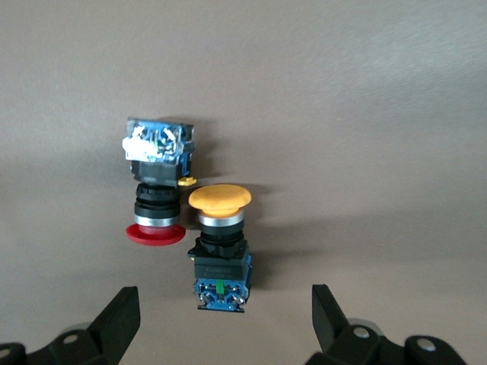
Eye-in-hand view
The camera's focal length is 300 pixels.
Whats the length of the yellow button at (221, 201)
Answer in millimetres.
Probably 37mm.
The yellow button at (221, 201) is how far from the camera? Answer in millimetres.
Approximately 176mm.
